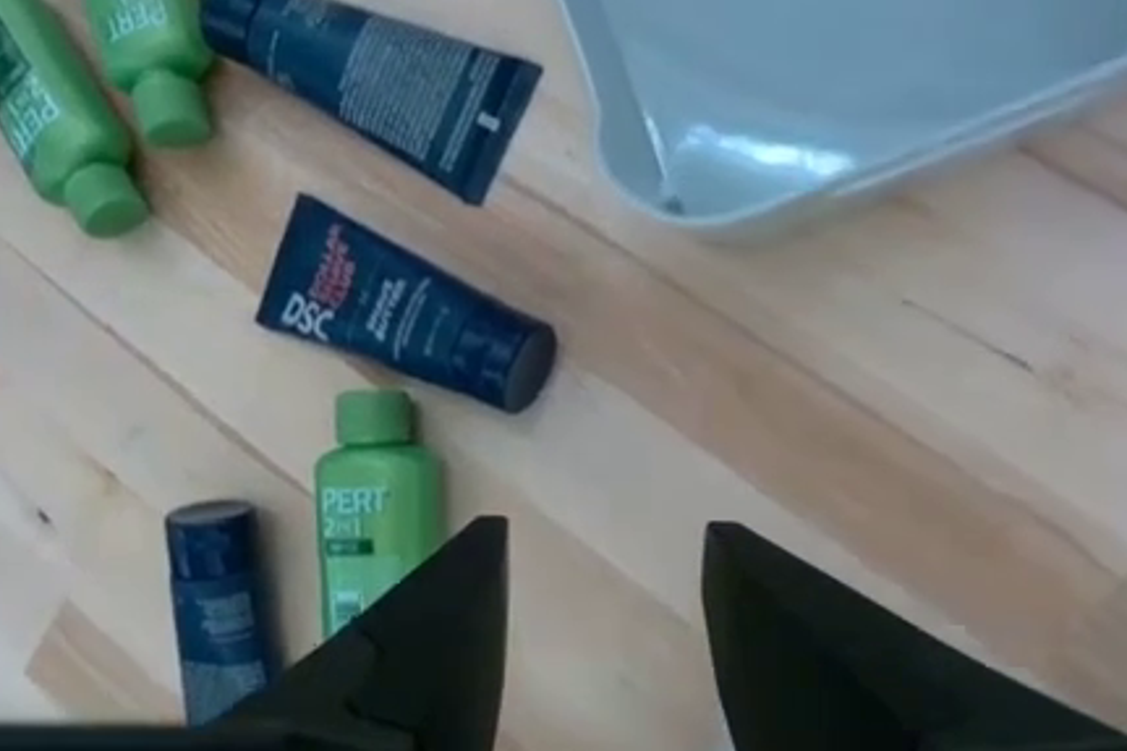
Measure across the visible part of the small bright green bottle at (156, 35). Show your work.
Actual span ≈ 3.4 cm
Endpoints: (98, 47), (201, 27)
Apparent span = √((201 − 98)² + (47 − 27)²) = 105 px
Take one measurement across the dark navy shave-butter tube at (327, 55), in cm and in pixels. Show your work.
Actual span ≈ 10.3 cm
Endpoints: (206, 2), (512, 138)
Apparent span = √((512 − 206)² + (138 − 2)²) = 335 px
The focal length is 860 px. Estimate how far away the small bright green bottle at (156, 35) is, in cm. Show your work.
Distance = focal length × actual span ÷ apparent span = 860 × 3.4 ÷ 105 = 27.8 cm
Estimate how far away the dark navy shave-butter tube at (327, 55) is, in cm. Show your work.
Distance = focal length × actual span ÷ apparent span = 860 × 10.3 ÷ 335 = 26.4 cm
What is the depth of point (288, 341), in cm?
28.9
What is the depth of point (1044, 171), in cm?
22.1
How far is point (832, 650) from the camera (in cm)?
7.1
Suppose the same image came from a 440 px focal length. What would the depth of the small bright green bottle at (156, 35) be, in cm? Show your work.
Distance = focal length × actual span ÷ apparent span = 440 × 3.4 ÷ 105 = 14.2 cm
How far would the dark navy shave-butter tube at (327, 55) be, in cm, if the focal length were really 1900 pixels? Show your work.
Distance = focal length × actual span ÷ apparent span = 1900 × 10.3 ÷ 335 = 58.4 cm
